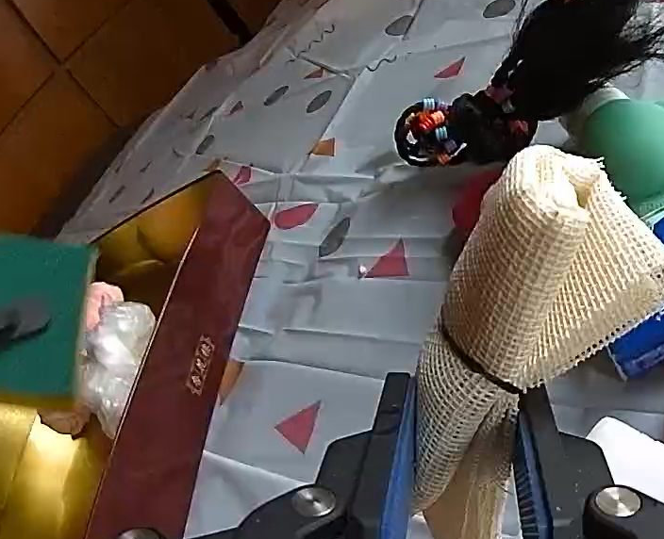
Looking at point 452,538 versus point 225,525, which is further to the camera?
point 225,525

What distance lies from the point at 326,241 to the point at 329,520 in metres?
0.28

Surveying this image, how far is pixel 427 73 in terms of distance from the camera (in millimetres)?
423

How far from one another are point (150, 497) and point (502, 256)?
0.764ft

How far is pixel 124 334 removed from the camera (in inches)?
14.59

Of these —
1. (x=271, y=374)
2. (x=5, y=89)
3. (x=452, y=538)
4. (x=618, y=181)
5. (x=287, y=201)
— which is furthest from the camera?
(x=5, y=89)

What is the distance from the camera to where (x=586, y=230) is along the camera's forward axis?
0.308 ft

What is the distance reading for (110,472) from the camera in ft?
0.82

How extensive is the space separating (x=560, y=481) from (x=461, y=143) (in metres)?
0.25

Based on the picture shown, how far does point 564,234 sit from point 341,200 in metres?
0.29

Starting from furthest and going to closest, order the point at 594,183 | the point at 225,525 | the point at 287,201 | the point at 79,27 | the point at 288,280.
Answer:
the point at 79,27, the point at 287,201, the point at 288,280, the point at 225,525, the point at 594,183

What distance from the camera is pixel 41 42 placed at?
1.03m

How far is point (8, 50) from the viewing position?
983mm

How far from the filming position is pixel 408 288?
28.6 centimetres

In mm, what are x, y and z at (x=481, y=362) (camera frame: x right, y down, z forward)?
(27, 18, 105)

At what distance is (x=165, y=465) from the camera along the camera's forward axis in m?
0.28

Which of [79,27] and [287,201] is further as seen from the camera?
[79,27]

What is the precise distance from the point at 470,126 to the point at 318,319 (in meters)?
0.13

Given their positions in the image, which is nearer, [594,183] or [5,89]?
[594,183]

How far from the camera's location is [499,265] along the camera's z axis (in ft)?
0.33

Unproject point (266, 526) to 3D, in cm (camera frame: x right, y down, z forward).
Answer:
(-1.1, 3.6, 7.6)

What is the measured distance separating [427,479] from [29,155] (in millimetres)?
1163

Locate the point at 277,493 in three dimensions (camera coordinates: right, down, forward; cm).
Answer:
(-2.8, 10.1, 25.1)
